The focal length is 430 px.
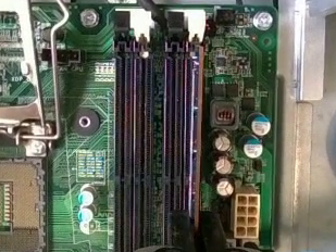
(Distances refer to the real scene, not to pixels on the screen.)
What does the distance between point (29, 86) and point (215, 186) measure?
0.287 ft

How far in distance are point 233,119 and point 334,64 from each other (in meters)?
0.057

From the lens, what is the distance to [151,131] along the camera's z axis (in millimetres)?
178

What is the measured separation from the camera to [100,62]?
0.178m

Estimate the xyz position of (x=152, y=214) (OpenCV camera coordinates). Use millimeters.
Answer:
(-6, 36, 182)

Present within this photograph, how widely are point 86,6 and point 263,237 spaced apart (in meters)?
0.124

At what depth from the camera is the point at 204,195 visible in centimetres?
18.3

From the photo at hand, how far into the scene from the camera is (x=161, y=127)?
0.176 meters

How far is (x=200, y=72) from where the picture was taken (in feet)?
0.552

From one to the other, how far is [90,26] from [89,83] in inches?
0.93

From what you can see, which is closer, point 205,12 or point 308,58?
point 205,12

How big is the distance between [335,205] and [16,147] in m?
0.147

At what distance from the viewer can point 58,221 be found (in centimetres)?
18.8

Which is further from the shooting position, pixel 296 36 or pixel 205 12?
pixel 296 36

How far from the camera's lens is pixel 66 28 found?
0.577ft

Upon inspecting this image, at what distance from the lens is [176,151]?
0.172m

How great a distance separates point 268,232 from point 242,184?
0.084 ft

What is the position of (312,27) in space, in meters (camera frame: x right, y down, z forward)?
(0.062, -0.042, 0.182)

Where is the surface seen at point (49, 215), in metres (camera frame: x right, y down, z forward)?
(-0.051, 0.038, 0.187)

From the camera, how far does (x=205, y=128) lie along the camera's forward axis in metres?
0.179
